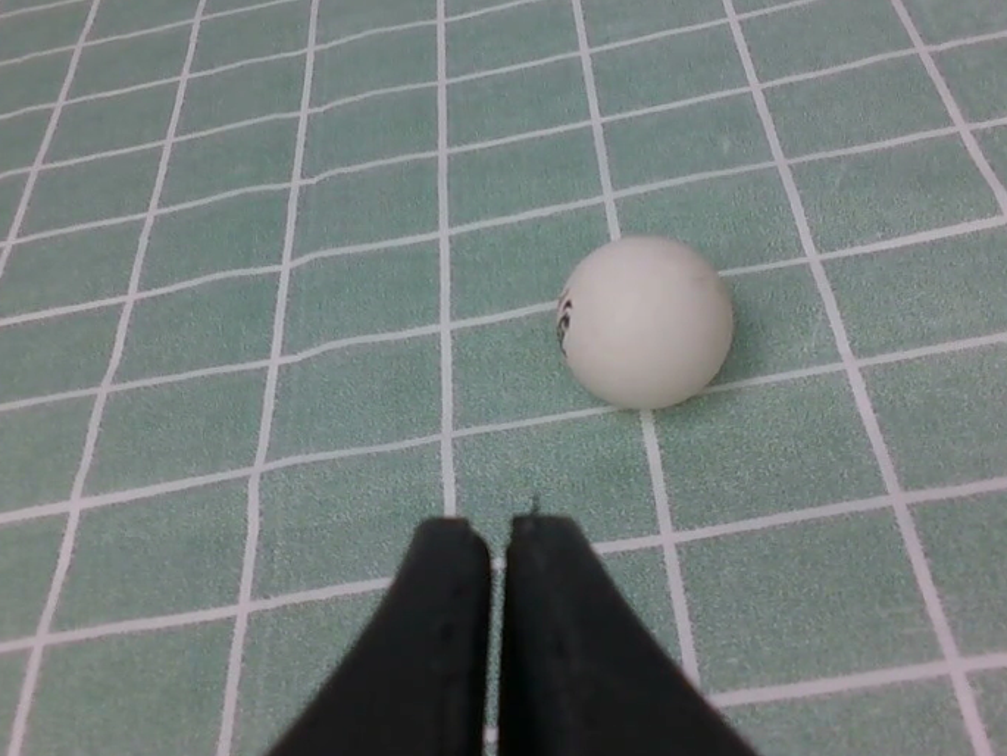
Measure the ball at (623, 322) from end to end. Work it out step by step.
Physical size ≈ 4.0 cm
Opposite edges: (556, 322), (732, 322)
Size in the image = 732 − 556 = 176 px
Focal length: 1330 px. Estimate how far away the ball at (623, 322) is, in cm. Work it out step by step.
Depth = focal length × physical size / size in the image = 1330 × 4.0 / 176 = 30.2 cm
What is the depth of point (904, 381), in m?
0.30
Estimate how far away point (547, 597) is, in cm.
9.8
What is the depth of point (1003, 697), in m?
0.24
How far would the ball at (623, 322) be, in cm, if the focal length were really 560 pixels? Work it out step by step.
Depth = focal length × physical size / size in the image = 560 × 4.0 / 176 = 12.7 cm
